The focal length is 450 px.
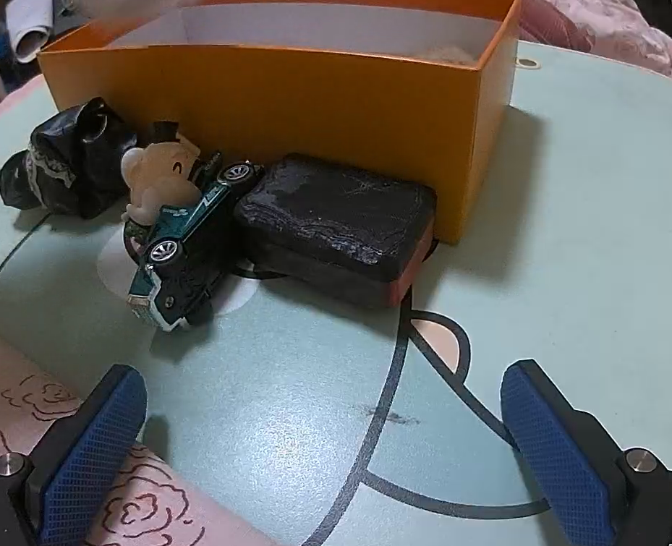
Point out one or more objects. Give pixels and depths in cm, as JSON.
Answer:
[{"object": "worktop", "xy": [611, 271], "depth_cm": 16.1}, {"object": "green toy car", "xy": [184, 249], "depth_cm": 15.2}]

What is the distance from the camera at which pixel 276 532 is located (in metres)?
0.113

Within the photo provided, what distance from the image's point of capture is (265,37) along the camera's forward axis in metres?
0.293

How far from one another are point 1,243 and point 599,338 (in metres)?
0.314

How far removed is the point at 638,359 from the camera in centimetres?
13.1

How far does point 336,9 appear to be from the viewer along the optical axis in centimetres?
26.2

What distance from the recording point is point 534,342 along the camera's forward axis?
145 mm

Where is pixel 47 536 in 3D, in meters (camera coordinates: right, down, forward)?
(-0.054, 0.051, 0.058)

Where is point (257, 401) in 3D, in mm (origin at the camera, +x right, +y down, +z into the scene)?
(-27, 45, 146)

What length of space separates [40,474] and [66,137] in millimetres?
182

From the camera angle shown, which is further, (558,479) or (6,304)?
(6,304)

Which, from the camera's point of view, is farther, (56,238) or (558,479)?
(56,238)

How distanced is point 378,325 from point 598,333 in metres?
0.085

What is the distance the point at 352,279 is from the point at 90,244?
14.6 centimetres

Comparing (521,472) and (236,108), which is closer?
(521,472)

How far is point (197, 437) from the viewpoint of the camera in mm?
137

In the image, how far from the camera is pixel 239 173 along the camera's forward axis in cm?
17.4

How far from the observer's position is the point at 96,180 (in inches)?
8.09
